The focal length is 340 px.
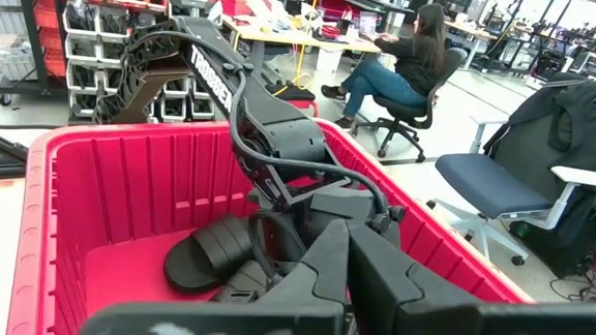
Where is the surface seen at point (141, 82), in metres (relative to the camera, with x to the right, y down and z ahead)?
(-0.209, -0.114, 0.456)

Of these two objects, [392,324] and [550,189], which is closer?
[392,324]

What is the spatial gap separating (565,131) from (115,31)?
2.472 meters

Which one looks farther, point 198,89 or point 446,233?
point 198,89

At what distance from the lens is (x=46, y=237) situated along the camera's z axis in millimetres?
299

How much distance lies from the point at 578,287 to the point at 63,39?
3.573m

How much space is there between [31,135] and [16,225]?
0.233 m

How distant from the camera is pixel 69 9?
1840 millimetres

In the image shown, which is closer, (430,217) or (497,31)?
(430,217)

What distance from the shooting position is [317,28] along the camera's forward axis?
2.622 m

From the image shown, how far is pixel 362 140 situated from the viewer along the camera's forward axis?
2.941 m

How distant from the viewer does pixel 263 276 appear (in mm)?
466

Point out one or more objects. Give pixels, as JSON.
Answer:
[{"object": "seated person", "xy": [404, 55]}]

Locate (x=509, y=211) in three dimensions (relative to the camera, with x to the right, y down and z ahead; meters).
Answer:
(0.981, 0.204, 1.497)

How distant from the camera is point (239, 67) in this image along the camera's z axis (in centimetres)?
34.8

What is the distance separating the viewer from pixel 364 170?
1.716 feet

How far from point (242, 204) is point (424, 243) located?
32.7 cm

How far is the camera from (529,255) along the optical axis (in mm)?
2259
